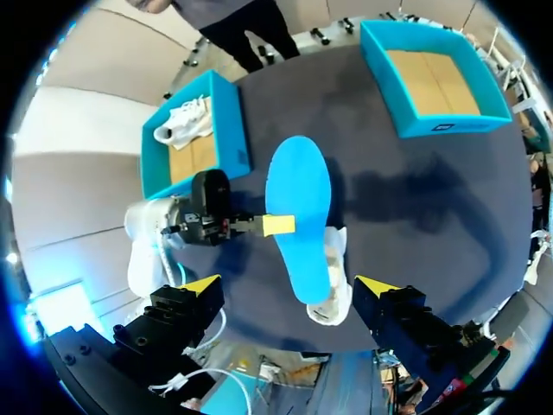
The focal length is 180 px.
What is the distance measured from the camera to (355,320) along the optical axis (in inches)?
17.87

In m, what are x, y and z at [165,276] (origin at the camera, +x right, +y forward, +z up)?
(-0.228, 0.266, -0.118)

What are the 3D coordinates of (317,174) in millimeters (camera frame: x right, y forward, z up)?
(38, 233, 51)

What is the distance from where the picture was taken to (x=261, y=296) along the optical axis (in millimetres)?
541

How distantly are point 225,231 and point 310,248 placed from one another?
0.392 feet

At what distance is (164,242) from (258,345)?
0.594 m

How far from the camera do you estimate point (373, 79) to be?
1.178 feet

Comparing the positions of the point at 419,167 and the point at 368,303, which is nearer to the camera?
the point at 368,303

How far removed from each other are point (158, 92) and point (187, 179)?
204.5 centimetres

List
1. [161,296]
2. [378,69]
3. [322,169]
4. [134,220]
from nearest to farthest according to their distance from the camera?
1. [161,296]
2. [322,169]
3. [134,220]
4. [378,69]

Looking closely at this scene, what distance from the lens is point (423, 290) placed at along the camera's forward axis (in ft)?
1.251

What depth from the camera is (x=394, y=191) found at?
0.389 m

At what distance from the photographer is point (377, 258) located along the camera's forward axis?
0.419 metres

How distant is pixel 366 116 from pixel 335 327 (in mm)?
612

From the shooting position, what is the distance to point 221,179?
264 millimetres

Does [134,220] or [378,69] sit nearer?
[134,220]

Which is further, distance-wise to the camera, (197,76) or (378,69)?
(197,76)

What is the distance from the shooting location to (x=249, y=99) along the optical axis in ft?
1.544

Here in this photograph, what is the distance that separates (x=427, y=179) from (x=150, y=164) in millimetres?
868

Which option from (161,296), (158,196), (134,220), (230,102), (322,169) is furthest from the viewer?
(158,196)

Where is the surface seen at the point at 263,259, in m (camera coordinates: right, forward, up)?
(-0.072, 0.518, -0.138)

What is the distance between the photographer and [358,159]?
0.408 metres

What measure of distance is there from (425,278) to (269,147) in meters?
0.574
